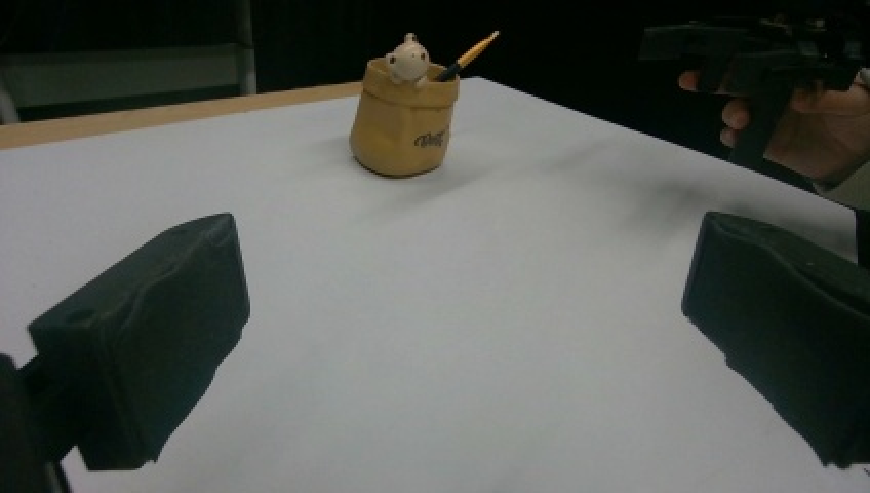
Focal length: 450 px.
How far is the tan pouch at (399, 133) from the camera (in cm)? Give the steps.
Actual span ≈ 7.1 cm
Opposite edges: (392, 174), (409, 83)
Span in the image = √((409 - 392)² + (174 - 83)²) = 93 px
Depth = focal length · actual span / span in the image = 450 · 7.1 / 93 = 34.4 cm
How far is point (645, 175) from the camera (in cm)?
47.3
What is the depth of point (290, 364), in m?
0.197
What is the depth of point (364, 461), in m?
0.166
